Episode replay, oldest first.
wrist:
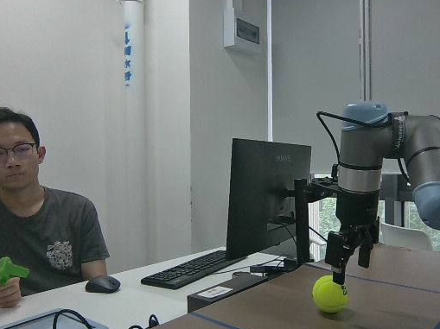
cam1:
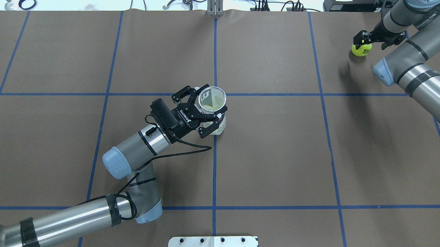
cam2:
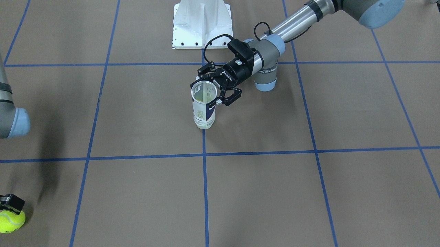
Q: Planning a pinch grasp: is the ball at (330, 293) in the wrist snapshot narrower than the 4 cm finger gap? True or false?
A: False.
